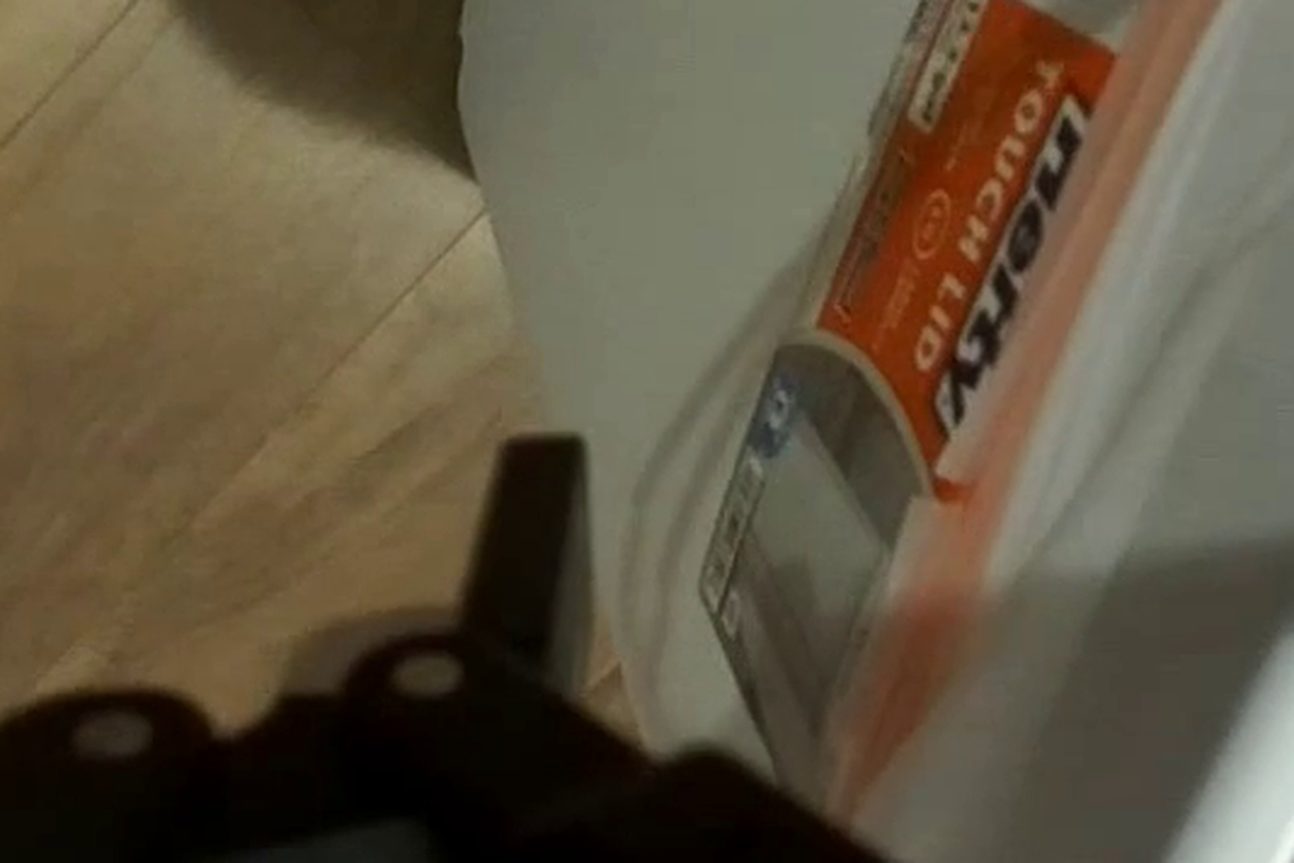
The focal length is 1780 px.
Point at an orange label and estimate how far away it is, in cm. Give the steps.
Location: (1009, 73)
Opposite edges: (888, 386), (1031, 5)
Size in the image = √((1031 − 888)² + (386 − 5)²) = 407 px
Actual size ≈ 5.6 cm
Distance from the camera = focal length × actual size / size in the image = 1780 × 5.6 / 407 = 24.5 cm
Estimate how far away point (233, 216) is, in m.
0.691
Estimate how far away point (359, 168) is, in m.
0.697
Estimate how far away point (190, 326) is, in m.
0.703
